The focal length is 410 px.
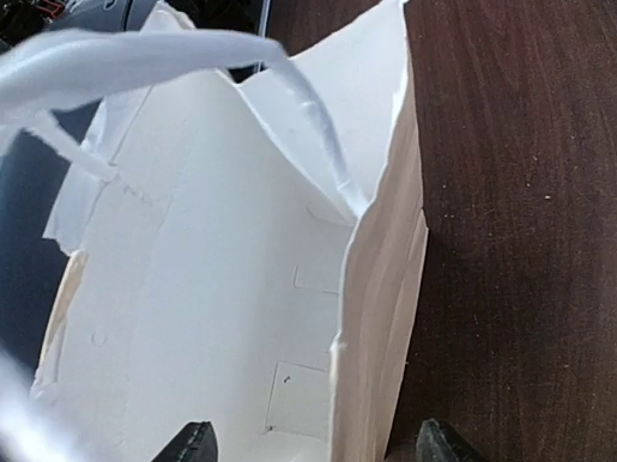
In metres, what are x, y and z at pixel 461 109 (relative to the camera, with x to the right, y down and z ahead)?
(0.149, -0.118, 0.365)

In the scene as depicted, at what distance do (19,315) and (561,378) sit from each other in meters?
0.624

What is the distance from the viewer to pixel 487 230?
33.4 centimetres

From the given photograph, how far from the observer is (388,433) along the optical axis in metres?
0.305

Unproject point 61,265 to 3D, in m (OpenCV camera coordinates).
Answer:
(-0.305, 0.042, 0.439)

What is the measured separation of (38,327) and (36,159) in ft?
0.805

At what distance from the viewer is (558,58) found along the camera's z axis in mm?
351

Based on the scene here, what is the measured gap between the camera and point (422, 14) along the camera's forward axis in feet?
1.317

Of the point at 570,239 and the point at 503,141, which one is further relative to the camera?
the point at 503,141

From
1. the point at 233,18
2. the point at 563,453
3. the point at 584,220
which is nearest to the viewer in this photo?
the point at 563,453

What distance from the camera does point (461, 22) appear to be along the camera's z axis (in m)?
0.388

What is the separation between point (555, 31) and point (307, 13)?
0.291 metres

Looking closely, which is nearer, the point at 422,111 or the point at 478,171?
the point at 478,171

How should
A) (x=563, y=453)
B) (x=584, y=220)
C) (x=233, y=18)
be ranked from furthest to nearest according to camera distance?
(x=233, y=18) → (x=584, y=220) → (x=563, y=453)

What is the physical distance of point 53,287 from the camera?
0.435 m

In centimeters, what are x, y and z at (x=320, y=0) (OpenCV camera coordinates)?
(1.4, -28.0, 44.1)

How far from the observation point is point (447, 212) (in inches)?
13.66

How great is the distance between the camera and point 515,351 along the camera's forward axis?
30.4 cm

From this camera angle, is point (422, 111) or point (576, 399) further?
point (422, 111)

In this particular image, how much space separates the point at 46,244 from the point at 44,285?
0.054 meters

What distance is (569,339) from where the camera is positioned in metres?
0.292

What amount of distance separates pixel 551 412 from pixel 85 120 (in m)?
0.633

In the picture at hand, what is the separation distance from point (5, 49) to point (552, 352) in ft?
3.418
